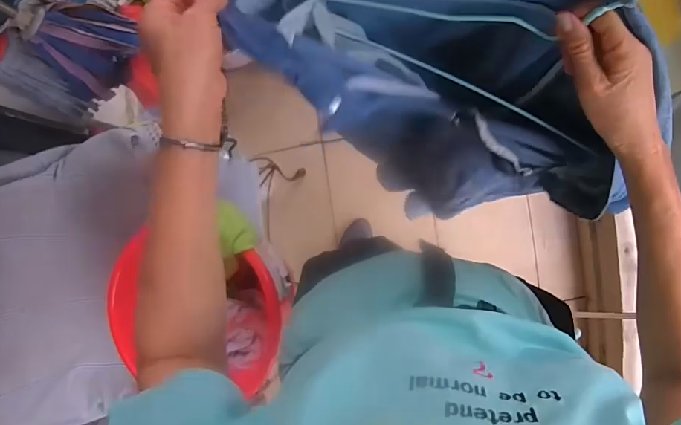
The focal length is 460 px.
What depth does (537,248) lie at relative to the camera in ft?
4.528

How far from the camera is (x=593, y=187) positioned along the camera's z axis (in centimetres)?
42.6

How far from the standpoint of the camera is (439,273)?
415 mm

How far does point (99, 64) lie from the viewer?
0.912 metres

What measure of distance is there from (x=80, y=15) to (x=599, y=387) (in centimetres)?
108.7

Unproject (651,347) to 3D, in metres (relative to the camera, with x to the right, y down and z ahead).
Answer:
(0.243, 0.101, 0.288)

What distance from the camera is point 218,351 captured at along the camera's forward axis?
1.180 ft

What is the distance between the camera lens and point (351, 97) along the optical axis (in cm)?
37.1

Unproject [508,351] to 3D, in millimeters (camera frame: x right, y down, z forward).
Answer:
(116, 95, 291)

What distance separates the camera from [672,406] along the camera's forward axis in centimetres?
27.5

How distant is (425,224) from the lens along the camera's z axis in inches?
56.86

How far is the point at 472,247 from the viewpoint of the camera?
140.0 cm

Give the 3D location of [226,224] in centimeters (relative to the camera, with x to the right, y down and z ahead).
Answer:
(-17.5, 1.6, 69.0)
